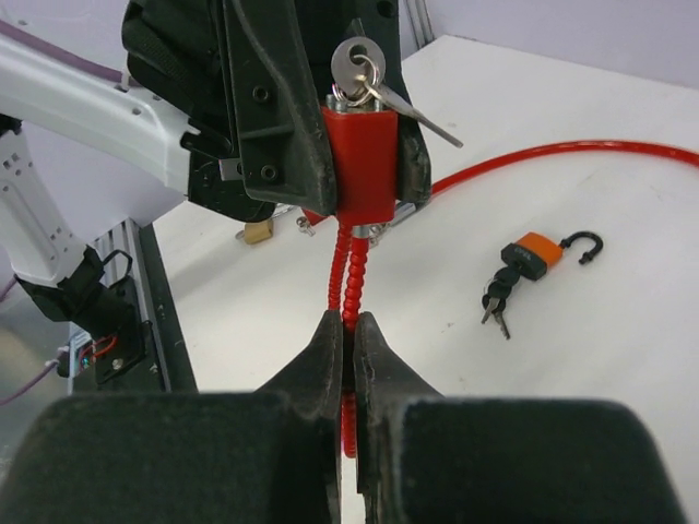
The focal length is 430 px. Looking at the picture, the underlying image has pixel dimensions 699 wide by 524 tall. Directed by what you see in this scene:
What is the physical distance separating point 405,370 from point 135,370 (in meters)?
0.55

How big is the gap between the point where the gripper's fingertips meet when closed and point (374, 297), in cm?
33.7

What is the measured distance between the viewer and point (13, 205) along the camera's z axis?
0.42 meters

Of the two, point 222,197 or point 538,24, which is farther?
point 538,24

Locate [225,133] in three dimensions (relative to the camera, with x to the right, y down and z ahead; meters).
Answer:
(-0.082, -0.086, 0.274)

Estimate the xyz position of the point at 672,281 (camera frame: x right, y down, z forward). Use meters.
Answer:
(0.282, 0.013, 0.374)

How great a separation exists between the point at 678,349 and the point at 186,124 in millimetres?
406

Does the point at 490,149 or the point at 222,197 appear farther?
the point at 490,149

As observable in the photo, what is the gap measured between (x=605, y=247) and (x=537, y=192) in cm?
11.0

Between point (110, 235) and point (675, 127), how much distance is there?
913mm

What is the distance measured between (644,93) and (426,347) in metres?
0.45

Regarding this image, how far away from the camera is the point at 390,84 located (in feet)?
0.43

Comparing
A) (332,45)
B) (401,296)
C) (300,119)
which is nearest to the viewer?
(300,119)

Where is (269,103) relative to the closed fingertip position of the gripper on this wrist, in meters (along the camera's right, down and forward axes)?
(-0.031, -0.081, 0.012)

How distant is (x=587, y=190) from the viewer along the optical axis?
18.76 inches

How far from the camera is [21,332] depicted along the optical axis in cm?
70.8

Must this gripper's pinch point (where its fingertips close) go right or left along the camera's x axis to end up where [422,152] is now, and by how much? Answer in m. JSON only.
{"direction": "right", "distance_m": 0.019}

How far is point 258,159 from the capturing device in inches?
6.49

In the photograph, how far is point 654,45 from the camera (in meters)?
0.53

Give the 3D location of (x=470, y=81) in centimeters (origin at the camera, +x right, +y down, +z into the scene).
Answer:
(19.8, -31.5, 72.0)

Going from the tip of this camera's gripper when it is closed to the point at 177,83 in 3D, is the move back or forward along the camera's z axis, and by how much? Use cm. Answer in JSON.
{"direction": "forward", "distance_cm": 10.1}

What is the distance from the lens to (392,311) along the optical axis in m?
0.46

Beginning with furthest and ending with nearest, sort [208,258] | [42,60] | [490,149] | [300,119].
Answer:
[208,258]
[490,149]
[42,60]
[300,119]

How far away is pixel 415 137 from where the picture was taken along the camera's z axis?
0.12 m

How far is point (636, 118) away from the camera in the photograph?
1.713 ft

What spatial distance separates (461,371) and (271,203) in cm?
22.7

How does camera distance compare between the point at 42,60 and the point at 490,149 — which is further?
the point at 490,149
